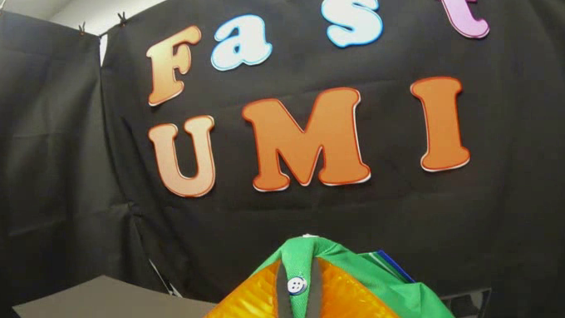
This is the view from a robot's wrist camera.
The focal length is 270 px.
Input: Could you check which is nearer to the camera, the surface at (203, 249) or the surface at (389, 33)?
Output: The surface at (389, 33) is closer to the camera.
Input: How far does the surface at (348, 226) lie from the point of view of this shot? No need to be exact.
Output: Estimated at 867 mm.
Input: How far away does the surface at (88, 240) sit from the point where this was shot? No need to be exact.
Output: About 927 mm.
